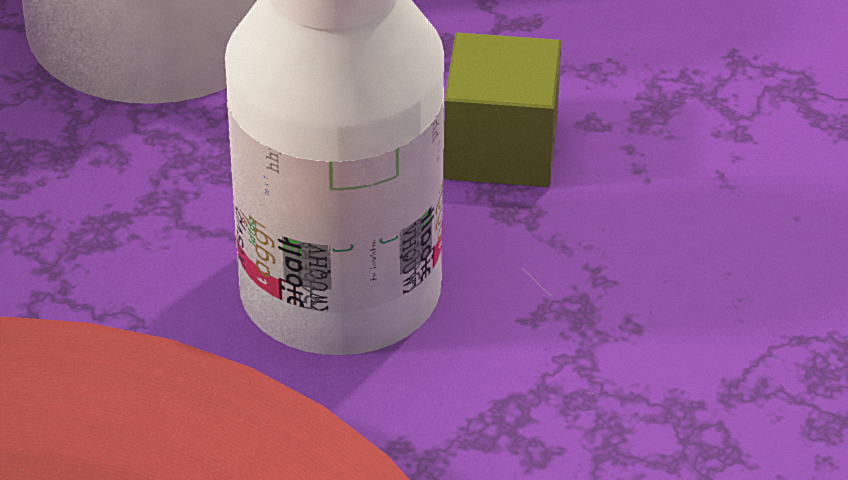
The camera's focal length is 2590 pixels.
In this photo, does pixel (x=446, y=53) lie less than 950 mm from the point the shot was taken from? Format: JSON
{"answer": true}
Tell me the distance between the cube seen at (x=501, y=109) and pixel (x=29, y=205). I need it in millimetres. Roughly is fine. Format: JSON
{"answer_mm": 125}
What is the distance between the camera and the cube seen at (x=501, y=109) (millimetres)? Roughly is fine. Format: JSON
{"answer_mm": 660}
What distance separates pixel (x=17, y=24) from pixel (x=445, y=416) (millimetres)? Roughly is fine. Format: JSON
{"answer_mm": 191}
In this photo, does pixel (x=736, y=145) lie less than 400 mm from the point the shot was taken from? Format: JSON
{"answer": false}
